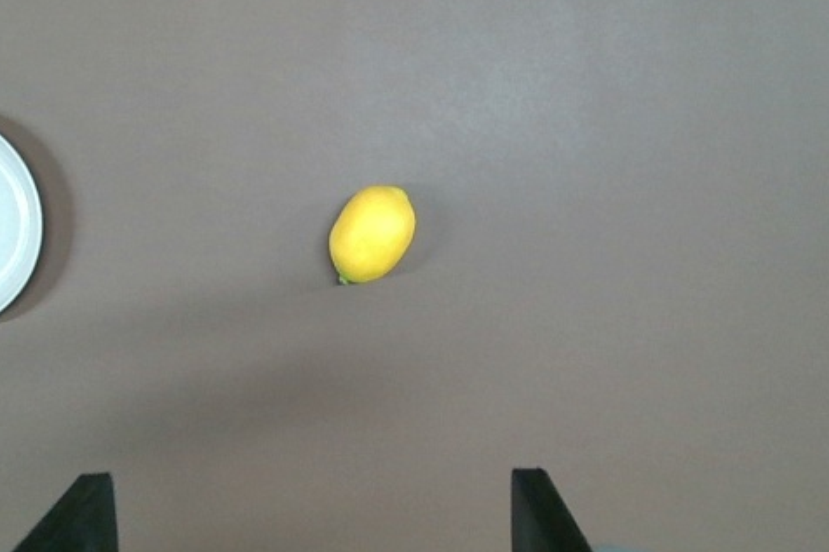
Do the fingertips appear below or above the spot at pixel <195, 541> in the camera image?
above
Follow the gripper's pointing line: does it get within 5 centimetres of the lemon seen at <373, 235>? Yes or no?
yes
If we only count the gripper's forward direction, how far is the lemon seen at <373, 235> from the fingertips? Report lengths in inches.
15 inches
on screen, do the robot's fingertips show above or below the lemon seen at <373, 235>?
below
